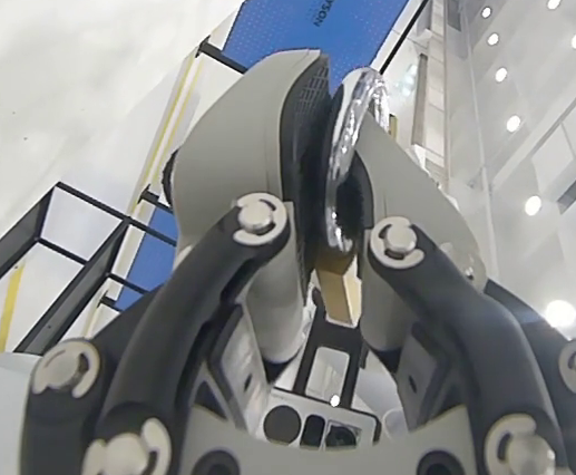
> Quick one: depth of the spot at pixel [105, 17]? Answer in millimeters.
approximately 251 mm
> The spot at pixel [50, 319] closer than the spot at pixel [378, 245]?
no
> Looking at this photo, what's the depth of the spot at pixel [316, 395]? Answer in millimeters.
approximately 297 mm
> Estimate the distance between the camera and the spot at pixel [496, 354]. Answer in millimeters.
approximately 78 mm
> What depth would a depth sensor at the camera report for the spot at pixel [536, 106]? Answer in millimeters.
approximately 7134 mm
